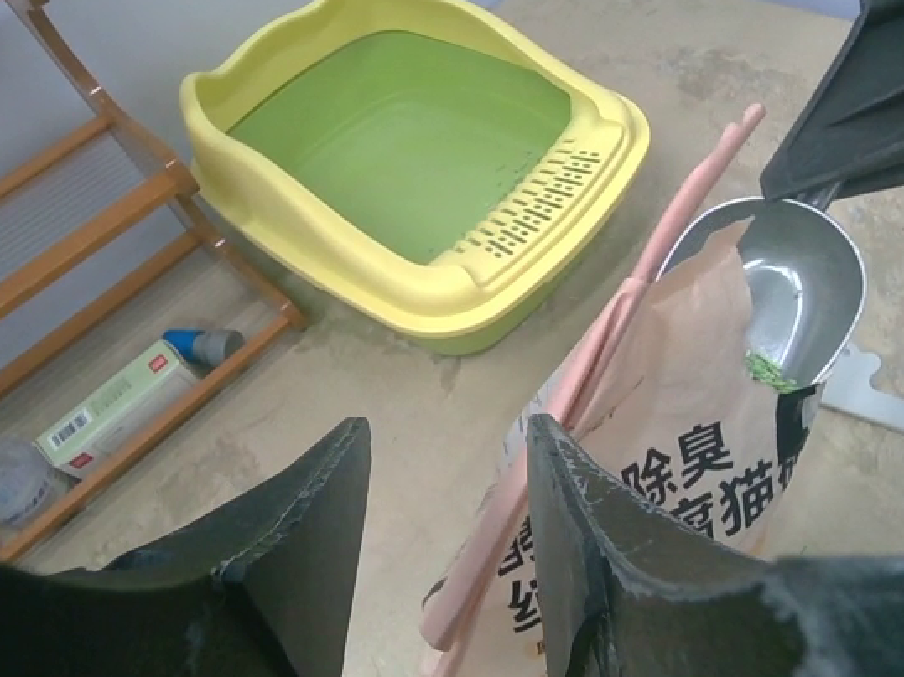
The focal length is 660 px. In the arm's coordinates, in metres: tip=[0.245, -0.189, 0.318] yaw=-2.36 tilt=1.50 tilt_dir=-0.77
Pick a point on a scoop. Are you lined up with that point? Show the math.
Scoop: at (804, 267)
Where the gripper would land if it went straight down: (561, 673)
Offset right in the picture ~ 0.135 m
Offset up in the picture ~ 0.124 m
Picture right, in the arm's axes = (cos(yaw), sin(yaw)) = (cos(-2.36), sin(-2.36)) = (-0.710, -0.704)
Picture up, in the arm's axes = (-sin(yaw), cos(yaw)) = (0.704, -0.710)
Move = offset right * picture right + offset up * picture up = 0.135 * (-0.710, -0.704) + 0.124 * (0.704, -0.710) = (-0.009, -0.183) m
New position = tip + move = (0.245, -0.189) + (-0.009, -0.183) = (0.236, -0.372) m
Length of the move = sqrt((-0.009)**2 + (-0.183)**2) = 0.183 m
Lined up (within 0.02 m)? 0.183 >= 0.02, so no
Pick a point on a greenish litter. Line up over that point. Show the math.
Greenish litter: at (782, 387)
Where the gripper would land if it went straight down: (561, 673)
Offset right in the picture ~ 0.110 m
Offset up in the picture ~ 0.065 m
Picture right, in the arm's axes = (cos(yaw), sin(yaw)) = (cos(-2.36), sin(-2.36)) = (-0.710, -0.704)
Picture up, in the arm's axes = (-sin(yaw), cos(yaw)) = (0.704, -0.710)
Move = offset right * picture right + offset up * picture up = 0.110 * (-0.710, -0.704) + 0.065 * (0.704, -0.710) = (-0.032, -0.124) m
New position = tip + move = (0.245, -0.189) + (-0.032, -0.124) = (0.213, -0.313) m
Length of the move = sqrt((-0.032)**2 + (-0.124)**2) = 0.128 m
Already lined up (within 0.02 m)? 0.128 >= 0.02, so no
